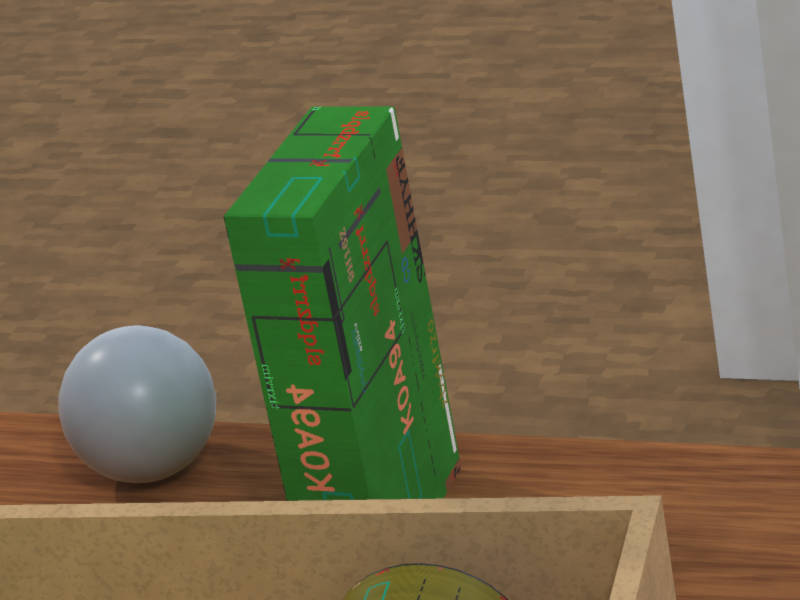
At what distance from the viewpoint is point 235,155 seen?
3473 mm

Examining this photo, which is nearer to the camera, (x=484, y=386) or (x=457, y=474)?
(x=457, y=474)

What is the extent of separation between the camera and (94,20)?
12.971ft

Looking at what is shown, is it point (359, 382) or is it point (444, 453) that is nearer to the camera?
point (359, 382)

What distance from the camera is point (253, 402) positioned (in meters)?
2.924

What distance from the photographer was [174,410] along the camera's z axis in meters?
1.134

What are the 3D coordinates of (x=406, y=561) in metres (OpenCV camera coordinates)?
(0.002, 0.094, 0.989)

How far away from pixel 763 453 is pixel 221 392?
1.875 m

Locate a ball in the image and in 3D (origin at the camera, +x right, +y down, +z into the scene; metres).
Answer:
(137, 404), at (-0.108, 0.043, 1.129)

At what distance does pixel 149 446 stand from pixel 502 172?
2.193 metres

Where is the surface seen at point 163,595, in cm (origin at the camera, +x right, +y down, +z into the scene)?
(-8.8, 11.0, 102.2)

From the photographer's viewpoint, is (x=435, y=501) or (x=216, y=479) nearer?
(x=435, y=501)

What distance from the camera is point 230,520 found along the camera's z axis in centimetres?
99.7

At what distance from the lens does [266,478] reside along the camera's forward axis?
1.157m

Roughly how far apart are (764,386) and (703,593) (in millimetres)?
1766

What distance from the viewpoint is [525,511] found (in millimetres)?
966

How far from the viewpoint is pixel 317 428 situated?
1036mm

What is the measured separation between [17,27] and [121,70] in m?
0.278
